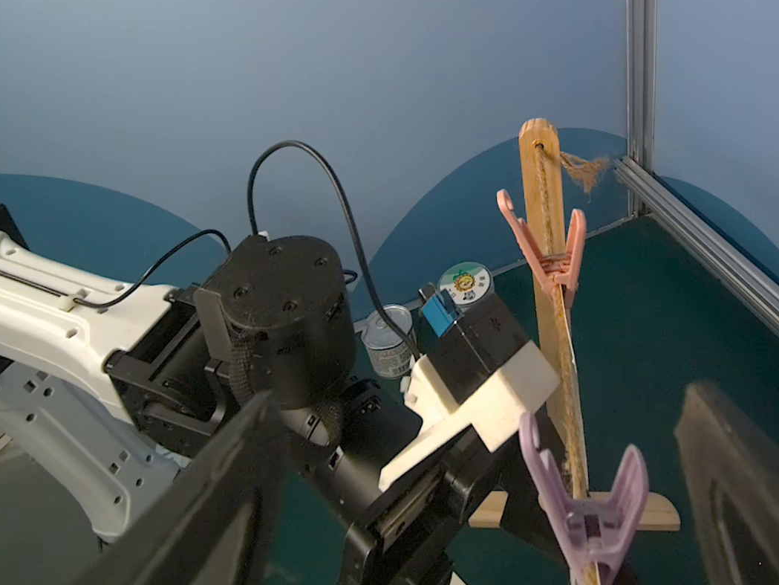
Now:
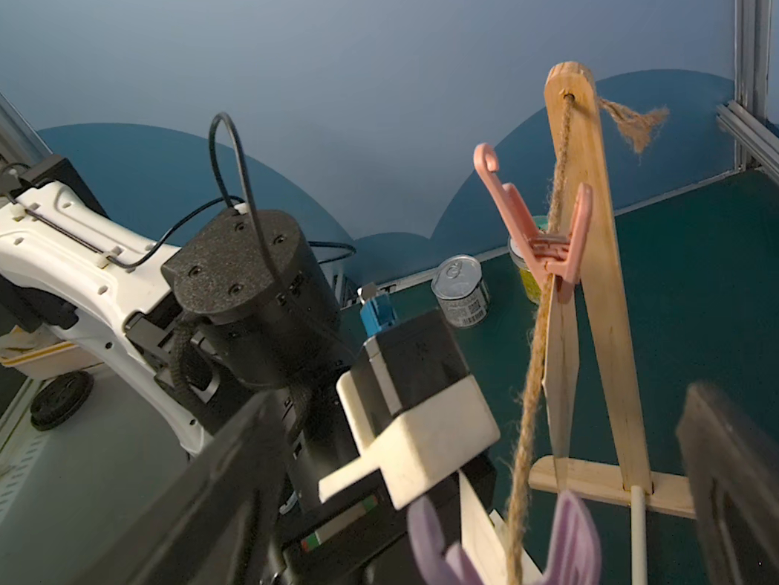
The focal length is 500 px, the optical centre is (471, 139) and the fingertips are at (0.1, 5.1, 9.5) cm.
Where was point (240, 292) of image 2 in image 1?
[295, 309]
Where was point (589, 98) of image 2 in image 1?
[555, 147]
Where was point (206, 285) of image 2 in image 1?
[257, 304]
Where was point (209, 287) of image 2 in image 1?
[260, 305]
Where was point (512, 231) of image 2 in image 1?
[527, 252]
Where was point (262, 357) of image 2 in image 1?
[290, 380]
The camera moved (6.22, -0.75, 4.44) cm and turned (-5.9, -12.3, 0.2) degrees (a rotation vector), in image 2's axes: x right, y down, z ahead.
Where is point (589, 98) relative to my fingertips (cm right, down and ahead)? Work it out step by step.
Same point in image 1: (555, 147)
Lens distortion: small
With the camera's turn undone = (555, 147) rotated by (5.9, 12.3, -0.2) degrees = (672, 94)
Disparity in x = 672 − 589 = 83 px
Pixels from centre = 672 − 471 = 201 px
Depth = (focal length × move right − pixels from centre × move ahead) ÷ disparity = (500 × 6.22 − 201 × 4.44) ÷ 83 = (3110 − 892.44) ÷ 83 = 2217.56 ÷ 83 = 26.7 cm
Right of the camera ≈ 6.3 cm
Down from the camera ≈ -2.0 cm
Offset = (right, down, depth) − fingertips = (6.3, -2.0, 26.7) − (0.1, 5.1, 9.5) = (6.2, -7.1, 17.2) cm
Would the fingertips close on that exact spot? no
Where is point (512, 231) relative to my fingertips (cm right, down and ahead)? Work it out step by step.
Same point in image 1: (527, 252)
Lens distortion: small
With the camera's turn undone = (527, 252) rotated by (5.9, 12.3, -0.2) degrees = (638, 202)
Disparity in x = 638 − 512 = 126 px
Pixels from centre = 638 − 471 = 167 px
Depth = (focal length × move right − pixels from centre × move ahead) ÷ disparity = (500 × 6.22 − 167 × 4.44) ÷ 126 = (3110 − 741.48) ÷ 126 = 2368.52 ÷ 126 = 18.8 cm
Right of the camera ≈ 1.6 cm
Down from the camera ≈ 3.2 cm
Offset = (right, down, depth) − fingertips = (1.6, 3.2, 18.8) − (0.1, 5.1, 9.5) = (1.5, -1.9, 9.3) cm
Would the fingertips close on that exact spot? no
